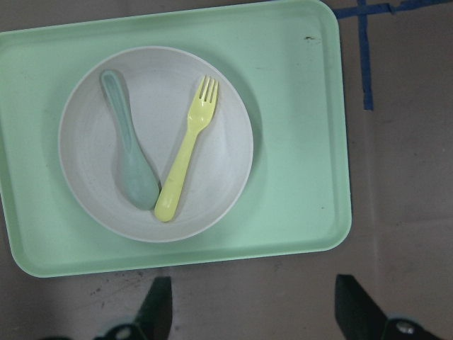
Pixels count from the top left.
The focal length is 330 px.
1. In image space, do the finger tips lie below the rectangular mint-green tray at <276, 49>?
Yes
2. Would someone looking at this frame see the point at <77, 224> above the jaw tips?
Yes
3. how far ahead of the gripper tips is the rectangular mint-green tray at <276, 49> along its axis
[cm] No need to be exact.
20 cm
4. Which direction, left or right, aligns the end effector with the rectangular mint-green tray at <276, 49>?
Right
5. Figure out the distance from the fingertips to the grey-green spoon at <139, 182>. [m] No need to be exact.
0.22 m
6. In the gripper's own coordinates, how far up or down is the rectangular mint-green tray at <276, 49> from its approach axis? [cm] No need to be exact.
Up 17 cm
